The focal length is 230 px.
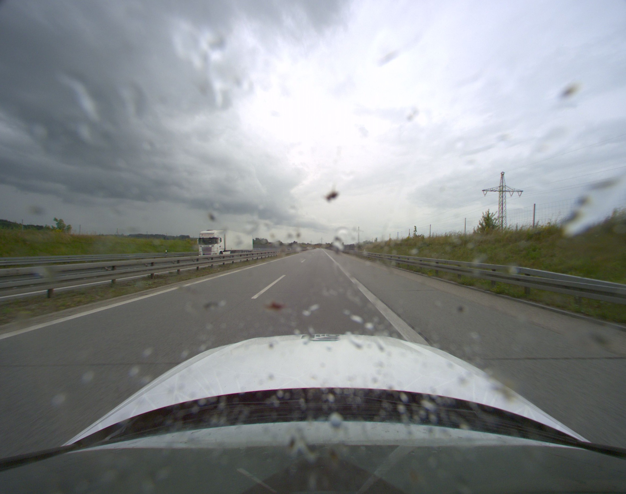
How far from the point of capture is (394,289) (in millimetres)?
8250

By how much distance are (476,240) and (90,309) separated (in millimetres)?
17833

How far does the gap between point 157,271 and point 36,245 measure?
20.5m

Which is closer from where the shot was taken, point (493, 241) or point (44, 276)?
point (44, 276)

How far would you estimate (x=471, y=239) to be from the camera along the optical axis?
14.9 meters

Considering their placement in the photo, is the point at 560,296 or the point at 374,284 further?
the point at 374,284

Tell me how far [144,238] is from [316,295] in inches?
1468

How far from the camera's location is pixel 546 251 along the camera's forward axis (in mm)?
8920

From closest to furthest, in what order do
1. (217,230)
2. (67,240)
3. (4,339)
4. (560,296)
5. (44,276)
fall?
1. (4,339)
2. (560,296)
3. (44,276)
4. (67,240)
5. (217,230)

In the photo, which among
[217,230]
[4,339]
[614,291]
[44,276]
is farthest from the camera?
[217,230]

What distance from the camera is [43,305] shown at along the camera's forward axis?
608 cm

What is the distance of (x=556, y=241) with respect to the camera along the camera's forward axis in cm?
920

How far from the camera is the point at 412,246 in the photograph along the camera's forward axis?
2322cm

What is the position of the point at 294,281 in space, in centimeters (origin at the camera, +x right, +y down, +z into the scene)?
(-107, 162, 1079)

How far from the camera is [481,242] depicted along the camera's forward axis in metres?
13.8

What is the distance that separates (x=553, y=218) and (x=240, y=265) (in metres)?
19.9

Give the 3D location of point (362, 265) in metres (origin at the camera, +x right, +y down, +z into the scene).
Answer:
(3.57, 1.61, 18.73)

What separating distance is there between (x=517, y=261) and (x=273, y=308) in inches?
392

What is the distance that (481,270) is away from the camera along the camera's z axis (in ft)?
33.5

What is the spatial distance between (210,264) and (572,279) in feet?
54.8

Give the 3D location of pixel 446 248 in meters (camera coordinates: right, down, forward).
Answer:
(8.98, 0.20, 16.29)

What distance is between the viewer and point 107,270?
882 centimetres
